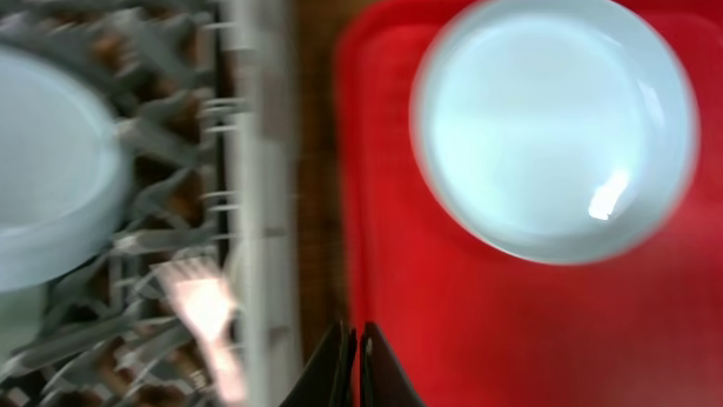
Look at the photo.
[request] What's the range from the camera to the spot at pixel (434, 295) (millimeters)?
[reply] 263 millimeters
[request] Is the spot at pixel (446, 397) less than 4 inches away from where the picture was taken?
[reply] nope
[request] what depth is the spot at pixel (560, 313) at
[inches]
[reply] 10 inches
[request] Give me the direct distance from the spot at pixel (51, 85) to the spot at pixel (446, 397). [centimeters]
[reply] 29 centimeters
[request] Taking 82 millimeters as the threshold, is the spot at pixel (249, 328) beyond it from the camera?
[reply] yep
